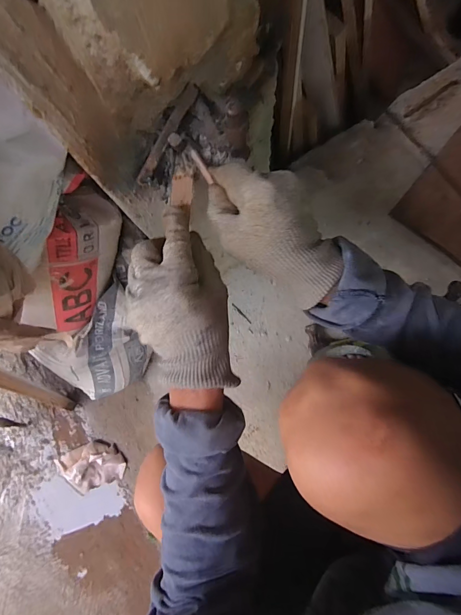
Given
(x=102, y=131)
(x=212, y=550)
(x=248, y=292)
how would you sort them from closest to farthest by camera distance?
(x=102, y=131) → (x=212, y=550) → (x=248, y=292)

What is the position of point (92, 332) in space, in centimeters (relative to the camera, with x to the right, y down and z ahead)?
(-22.1, 4.0, 53.2)

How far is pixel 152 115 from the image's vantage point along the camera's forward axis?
0.961 ft

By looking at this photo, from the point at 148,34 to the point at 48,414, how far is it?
819mm

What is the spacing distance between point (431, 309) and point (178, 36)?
281mm

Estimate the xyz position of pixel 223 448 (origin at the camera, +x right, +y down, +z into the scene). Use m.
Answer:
(-0.006, 0.125, 0.293)

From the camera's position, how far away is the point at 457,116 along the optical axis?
0.665m

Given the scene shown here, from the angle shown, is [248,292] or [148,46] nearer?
[148,46]

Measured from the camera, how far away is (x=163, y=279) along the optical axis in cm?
26.3

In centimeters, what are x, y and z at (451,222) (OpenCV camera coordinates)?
(39.9, -15.3, 60.1)

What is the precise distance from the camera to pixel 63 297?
0.452 m

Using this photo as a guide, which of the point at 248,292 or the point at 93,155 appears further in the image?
the point at 248,292

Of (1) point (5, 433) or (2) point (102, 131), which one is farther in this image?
(1) point (5, 433)

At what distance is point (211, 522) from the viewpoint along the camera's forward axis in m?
0.296

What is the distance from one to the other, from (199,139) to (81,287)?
0.852ft

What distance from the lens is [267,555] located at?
1.084 ft

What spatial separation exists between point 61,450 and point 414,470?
0.788 metres

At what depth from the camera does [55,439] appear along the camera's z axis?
0.772m

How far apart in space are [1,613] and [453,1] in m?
2.039

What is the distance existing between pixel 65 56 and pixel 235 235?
0.522 feet

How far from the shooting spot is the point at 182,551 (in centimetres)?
29.4

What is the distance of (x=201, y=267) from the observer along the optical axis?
290 mm

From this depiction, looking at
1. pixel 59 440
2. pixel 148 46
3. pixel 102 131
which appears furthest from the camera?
pixel 59 440
